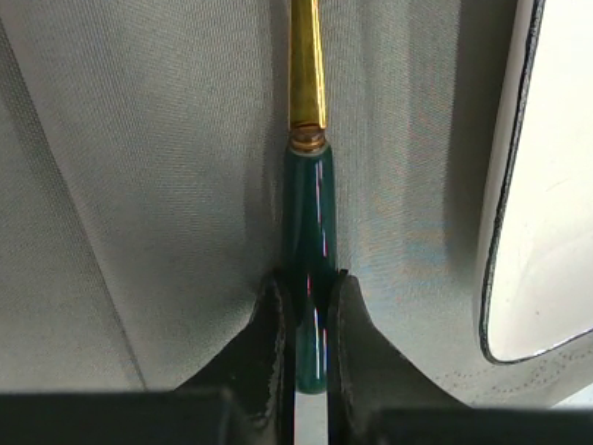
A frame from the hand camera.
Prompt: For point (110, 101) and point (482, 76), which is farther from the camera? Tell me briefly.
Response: Point (482, 76) is the more distant one.

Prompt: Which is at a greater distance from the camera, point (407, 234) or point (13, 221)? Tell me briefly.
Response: Point (407, 234) lies farther out.

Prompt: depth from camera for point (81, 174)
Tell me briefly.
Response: Somewhere near 111 millimeters.

